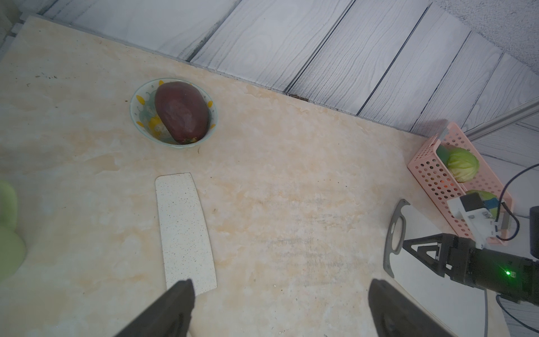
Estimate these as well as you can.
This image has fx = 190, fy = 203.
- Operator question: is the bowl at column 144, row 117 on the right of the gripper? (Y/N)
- N
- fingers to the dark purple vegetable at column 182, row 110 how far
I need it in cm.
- 26.2 cm
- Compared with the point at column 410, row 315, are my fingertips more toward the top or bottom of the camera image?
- top
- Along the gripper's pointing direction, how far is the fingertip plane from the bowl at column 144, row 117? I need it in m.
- 0.232 m
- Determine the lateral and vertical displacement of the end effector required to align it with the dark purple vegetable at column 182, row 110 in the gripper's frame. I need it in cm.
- 13.3 cm left / 4.2 cm up
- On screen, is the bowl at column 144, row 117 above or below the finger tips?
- above
